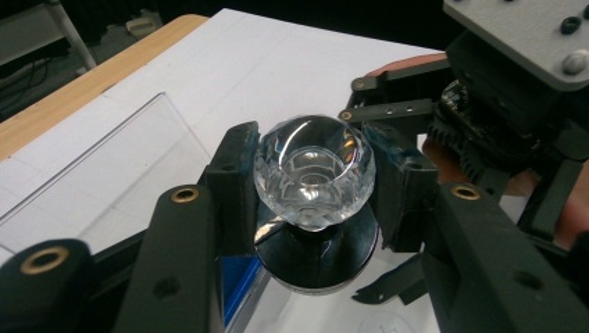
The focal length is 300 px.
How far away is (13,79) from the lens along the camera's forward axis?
1.616m

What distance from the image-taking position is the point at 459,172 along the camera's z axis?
16.3 cm

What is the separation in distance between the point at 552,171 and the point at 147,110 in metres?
0.247

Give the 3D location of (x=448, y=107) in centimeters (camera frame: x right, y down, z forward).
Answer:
(7.3, -2.9, 14.4)

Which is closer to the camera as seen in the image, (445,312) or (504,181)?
(445,312)

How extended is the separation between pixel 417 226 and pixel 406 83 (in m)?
0.100

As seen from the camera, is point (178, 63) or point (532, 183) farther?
point (178, 63)

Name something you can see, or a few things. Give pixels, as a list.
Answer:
- clear faceted knob [314,169]

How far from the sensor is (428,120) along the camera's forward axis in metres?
0.154

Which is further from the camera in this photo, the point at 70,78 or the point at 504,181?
the point at 70,78

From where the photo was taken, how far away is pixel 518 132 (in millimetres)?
124

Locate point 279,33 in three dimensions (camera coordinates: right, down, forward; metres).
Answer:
(-0.024, -0.214, 0.484)

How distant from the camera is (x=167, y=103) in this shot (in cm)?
24.0

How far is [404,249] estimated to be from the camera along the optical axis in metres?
0.087

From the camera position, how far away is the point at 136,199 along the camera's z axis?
11.04 inches

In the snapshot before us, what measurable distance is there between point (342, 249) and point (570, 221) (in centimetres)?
10.7

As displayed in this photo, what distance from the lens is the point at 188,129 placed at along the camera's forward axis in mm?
259

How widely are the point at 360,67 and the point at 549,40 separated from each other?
345 millimetres
